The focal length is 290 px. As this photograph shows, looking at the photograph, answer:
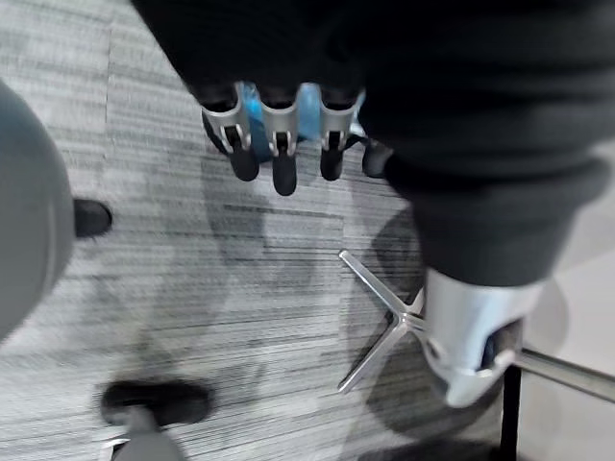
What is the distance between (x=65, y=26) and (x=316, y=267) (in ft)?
2.015

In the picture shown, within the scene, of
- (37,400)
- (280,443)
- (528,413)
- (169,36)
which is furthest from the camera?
(528,413)

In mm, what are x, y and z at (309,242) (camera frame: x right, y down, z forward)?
(-15, 9, 661)

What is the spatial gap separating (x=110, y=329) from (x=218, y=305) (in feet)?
0.586

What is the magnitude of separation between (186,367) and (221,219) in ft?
0.946

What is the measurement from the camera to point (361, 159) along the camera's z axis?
724 millimetres

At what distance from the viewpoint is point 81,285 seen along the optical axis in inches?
18.91

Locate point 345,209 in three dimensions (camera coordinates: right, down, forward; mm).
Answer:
(70, -70, 702)

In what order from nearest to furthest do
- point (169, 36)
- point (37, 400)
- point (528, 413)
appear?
point (169, 36) → point (37, 400) → point (528, 413)

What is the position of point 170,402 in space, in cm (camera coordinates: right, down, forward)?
(-26.3, 29.6, 52.3)

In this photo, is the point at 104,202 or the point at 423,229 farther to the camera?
the point at 104,202

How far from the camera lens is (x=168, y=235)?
53.2 cm

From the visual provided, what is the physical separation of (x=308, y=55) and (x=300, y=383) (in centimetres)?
69.8

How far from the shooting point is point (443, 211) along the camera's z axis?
61 mm

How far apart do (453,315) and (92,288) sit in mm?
585

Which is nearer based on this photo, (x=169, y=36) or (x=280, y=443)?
(x=169, y=36)

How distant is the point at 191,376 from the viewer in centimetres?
55.4

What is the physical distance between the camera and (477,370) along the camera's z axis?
0.080m

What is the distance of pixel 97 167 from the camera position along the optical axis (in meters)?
0.487

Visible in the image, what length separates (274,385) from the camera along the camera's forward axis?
630 mm

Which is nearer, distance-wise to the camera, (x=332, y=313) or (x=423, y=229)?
(x=423, y=229)

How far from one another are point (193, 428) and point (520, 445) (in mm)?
922

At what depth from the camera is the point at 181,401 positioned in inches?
20.86
